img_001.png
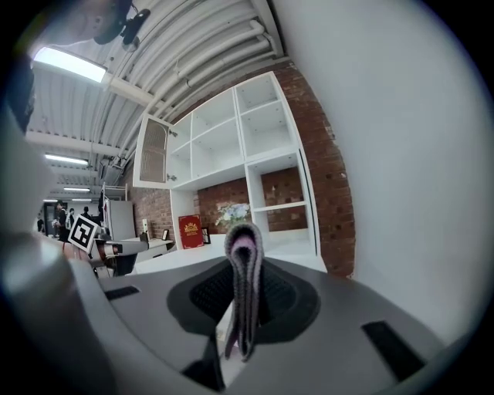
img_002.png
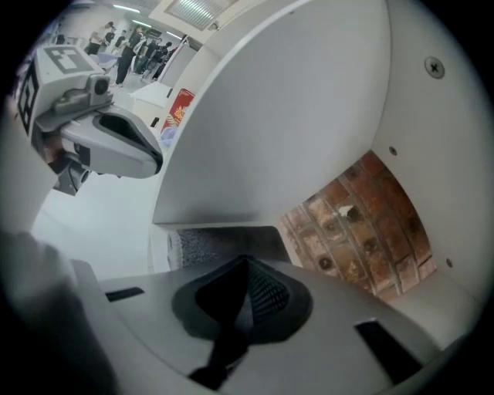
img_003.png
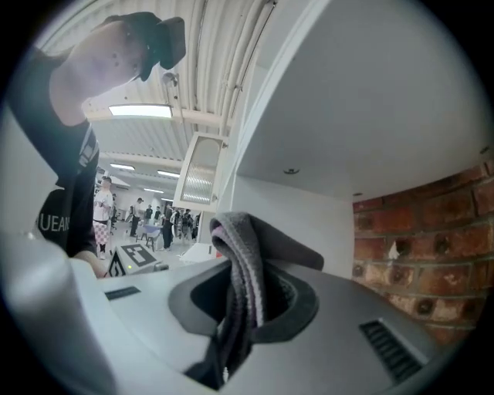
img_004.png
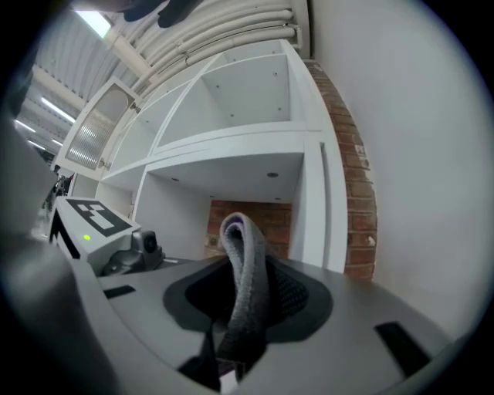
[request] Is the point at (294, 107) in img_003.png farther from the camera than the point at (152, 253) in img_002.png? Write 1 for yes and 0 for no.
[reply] 0
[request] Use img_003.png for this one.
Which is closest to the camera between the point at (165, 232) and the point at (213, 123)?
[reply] point at (213, 123)
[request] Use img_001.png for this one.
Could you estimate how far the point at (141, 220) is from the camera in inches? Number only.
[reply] 69.0
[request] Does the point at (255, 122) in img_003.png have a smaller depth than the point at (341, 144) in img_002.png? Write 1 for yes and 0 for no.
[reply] 1
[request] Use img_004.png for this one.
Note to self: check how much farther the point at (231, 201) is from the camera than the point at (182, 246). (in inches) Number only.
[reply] 7.4
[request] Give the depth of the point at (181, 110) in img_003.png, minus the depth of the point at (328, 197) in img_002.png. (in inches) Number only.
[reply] 44.6
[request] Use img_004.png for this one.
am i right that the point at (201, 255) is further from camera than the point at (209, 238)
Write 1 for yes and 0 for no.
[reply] 0
